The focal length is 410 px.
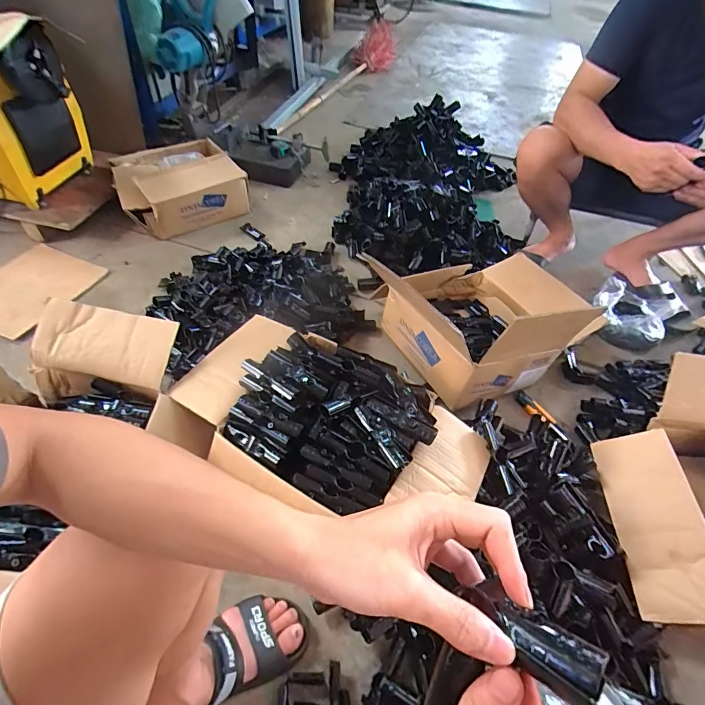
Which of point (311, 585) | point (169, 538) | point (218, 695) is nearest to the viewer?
point (311, 585)

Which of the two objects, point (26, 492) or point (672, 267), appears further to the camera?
point (672, 267)

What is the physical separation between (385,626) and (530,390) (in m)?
0.65

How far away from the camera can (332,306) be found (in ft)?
3.46

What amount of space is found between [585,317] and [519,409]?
26.6 cm

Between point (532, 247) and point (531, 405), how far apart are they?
62.1 cm

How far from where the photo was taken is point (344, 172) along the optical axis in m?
1.62

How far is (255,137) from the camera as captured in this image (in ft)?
5.13

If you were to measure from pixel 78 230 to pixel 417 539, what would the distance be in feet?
4.97

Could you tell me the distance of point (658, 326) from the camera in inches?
43.85

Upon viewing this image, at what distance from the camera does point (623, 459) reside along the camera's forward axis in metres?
0.78

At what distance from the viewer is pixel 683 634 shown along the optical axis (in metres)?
0.70

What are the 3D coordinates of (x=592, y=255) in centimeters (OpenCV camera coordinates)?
(87.5, -35.4, 148.4)

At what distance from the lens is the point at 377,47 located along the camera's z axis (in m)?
2.29

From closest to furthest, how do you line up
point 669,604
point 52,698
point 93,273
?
point 52,698 → point 669,604 → point 93,273

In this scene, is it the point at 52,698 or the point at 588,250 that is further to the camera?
the point at 588,250

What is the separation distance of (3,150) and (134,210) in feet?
1.12

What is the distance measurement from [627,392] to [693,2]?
0.83 meters

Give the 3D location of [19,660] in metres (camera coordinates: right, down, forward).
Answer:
(-0.263, 0.243, 0.321)

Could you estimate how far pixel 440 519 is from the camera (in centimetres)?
25.5

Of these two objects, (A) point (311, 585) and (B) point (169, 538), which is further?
(B) point (169, 538)

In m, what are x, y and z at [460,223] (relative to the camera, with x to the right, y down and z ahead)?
(0.329, -0.395, 1.243)

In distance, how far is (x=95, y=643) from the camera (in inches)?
12.36
